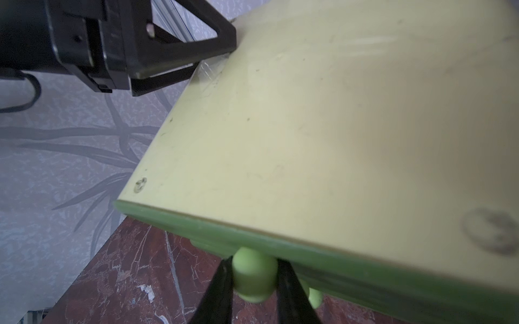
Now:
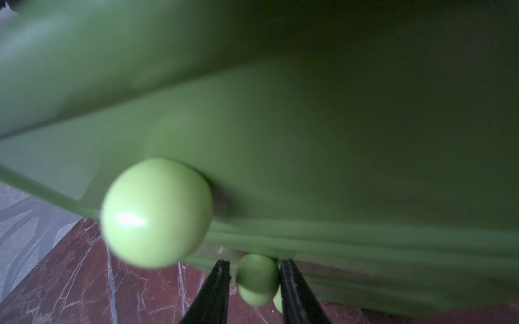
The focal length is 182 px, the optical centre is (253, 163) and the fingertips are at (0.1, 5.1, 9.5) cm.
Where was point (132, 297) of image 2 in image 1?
[187, 268]
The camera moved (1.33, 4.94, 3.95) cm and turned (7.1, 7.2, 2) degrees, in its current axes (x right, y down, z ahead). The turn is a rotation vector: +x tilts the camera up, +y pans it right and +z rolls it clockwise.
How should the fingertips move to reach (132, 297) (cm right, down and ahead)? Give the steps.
In image 1: (187, 268)
Lens distortion: small
With the camera's turn undone = (187, 268) rotated by (-7.1, -7.2, -2) degrees = (157, 311)
Shift in x = 157 − 132 = 25 px
Pixels from centre = 157 − 253 = -96 px
Depth = (focal length × move right − pixels from centre × move ahead) ÷ shift = (182 × 1.33 − (-96) × 3.95) ÷ 25 = (242.06 − (-379.2)) ÷ 25 = 621.26 ÷ 25 = 24.9 cm
Right of the camera ≈ -16.6 cm
Down from the camera ≈ 17.2 cm
Offset = (right, down, depth) − fingertips = (-16.6, 17.2, 24.9) − (0.1, 5.1, 9.5) = (-16.7, 12.1, 15.4) cm
Would the fingertips close on that exact spot? no
